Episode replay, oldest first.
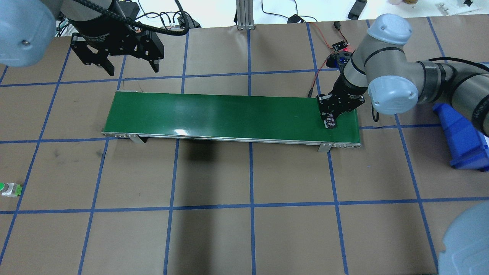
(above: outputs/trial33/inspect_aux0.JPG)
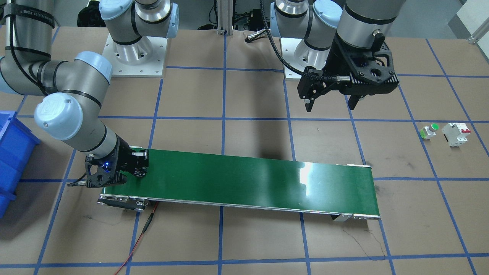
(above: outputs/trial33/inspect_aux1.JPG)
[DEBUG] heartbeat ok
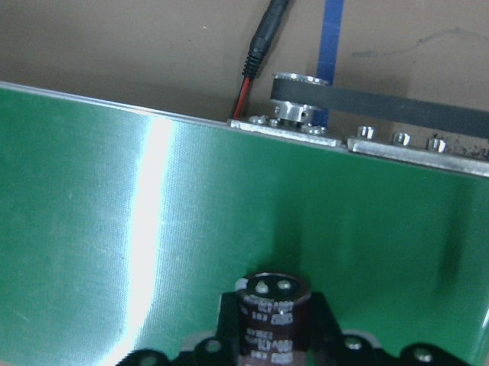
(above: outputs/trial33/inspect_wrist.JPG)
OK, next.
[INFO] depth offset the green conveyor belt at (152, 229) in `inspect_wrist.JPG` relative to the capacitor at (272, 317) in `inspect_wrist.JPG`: 3.2 cm
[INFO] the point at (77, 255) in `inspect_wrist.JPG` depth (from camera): 17.6 cm
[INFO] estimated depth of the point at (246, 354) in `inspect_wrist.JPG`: 14.0 cm
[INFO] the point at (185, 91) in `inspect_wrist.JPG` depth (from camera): 21.9 cm
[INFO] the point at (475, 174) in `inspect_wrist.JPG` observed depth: 13.5 cm
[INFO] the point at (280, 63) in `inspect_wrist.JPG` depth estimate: 20.6 cm
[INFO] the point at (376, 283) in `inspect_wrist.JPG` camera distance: 15.2 cm
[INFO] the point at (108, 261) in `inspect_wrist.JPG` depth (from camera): 17.4 cm
